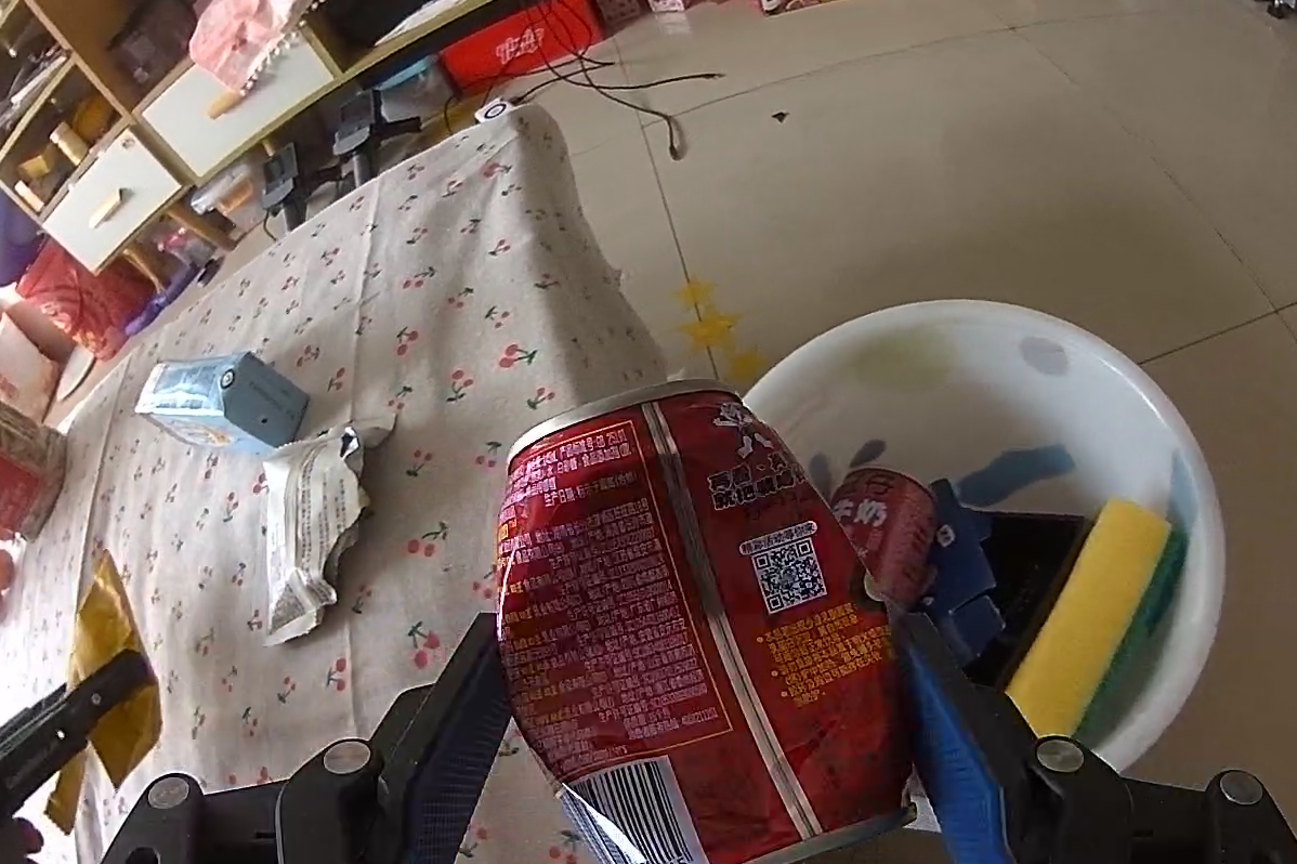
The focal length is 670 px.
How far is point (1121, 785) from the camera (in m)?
0.06
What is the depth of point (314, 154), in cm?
97.9
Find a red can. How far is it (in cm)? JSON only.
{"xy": [697, 641], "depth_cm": 9.5}
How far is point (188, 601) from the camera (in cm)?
27.1
